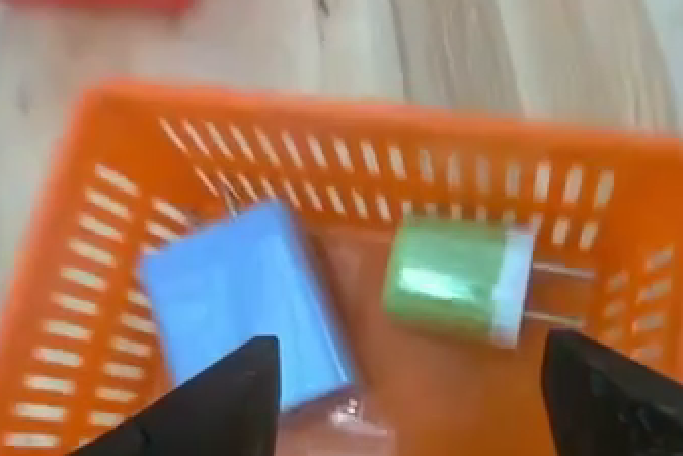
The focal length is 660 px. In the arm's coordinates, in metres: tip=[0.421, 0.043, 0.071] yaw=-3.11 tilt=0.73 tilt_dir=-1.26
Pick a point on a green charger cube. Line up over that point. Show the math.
Green charger cube: at (454, 276)
Spot straight below the gripper: (465, 412)
Offset right in the image ~ 0.002 m
Offset up in the image ~ 0.029 m
Image right, in the arm's axes = (cos(yaw), sin(yaw)) = (cos(-3.11), sin(-3.11)) = (-1.000, -0.032)
Image up, in the arm's axes = (-sin(yaw), cos(yaw)) = (0.032, -1.000)
Move = offset right * image right + offset up * image up = 0.002 * (-1.000, -0.032) + 0.029 * (0.032, -1.000) = (-0.001, -0.029) m
New position = tip + move = (0.421, 0.043) + (-0.001, -0.029) = (0.420, 0.014) m
Length of the move = sqrt((-0.001)**2 + (-0.029)**2) = 0.029 m
Lined up before the move (within 0.02 m)? 0.029 >= 0.02, so no
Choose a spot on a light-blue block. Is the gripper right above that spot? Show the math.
Light-blue block: at (244, 302)
Spot straight below the gripper: (465, 412)
Offset right in the image ~ -0.053 m
Offset up in the image ~ 0.027 m
Image right, in the arm's axes = (cos(yaw), sin(yaw)) = (cos(-3.11), sin(-3.11)) = (-1.000, -0.032)
Image up, in the arm's axes = (-sin(yaw), cos(yaw)) = (0.032, -1.000)
Move = offset right * image right + offset up * image up = -0.053 * (-1.000, -0.032) + 0.027 * (0.032, -1.000) = (0.054, -0.025) m
New position = tip + move = (0.421, 0.043) + (0.054, -0.025) = (0.475, 0.018) m
Length of the move = sqrt(0.054**2 + (-0.025)**2) = 0.060 m
Lined up (within 0.02 m)? 0.060 >= 0.02, so no
